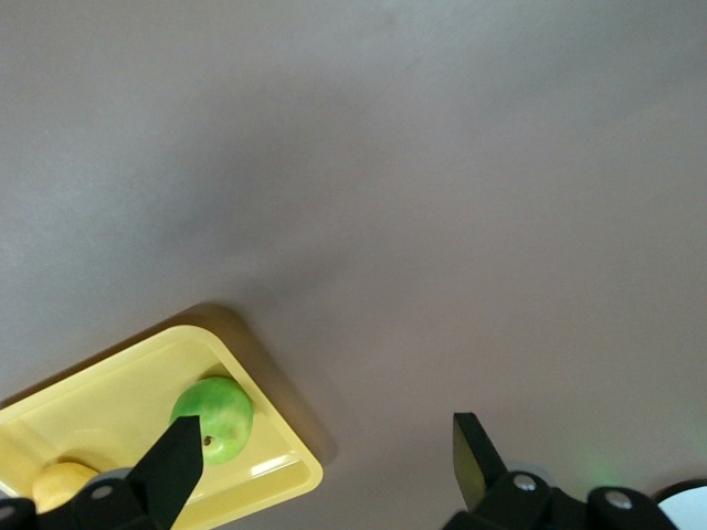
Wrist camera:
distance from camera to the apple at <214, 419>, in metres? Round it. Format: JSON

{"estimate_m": 0.41}

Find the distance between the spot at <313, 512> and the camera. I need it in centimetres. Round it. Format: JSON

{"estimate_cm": 58}

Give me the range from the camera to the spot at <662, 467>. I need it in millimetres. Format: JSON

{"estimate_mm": 562}

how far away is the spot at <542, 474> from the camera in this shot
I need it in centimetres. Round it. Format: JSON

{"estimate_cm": 56}

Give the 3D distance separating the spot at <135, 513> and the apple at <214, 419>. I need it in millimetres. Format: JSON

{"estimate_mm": 336}

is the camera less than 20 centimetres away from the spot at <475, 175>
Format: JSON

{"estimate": false}

